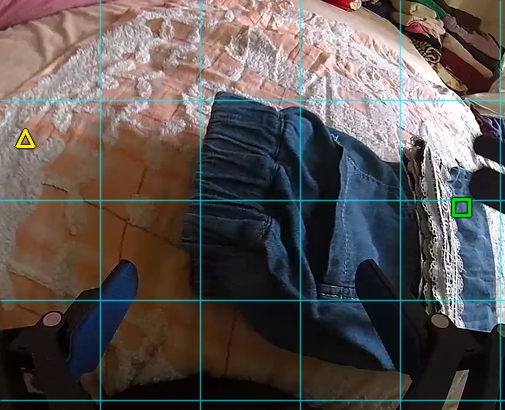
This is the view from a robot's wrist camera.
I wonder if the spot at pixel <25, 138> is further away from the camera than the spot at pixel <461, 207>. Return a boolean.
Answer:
false
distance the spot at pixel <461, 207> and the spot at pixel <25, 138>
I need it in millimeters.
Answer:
401 mm
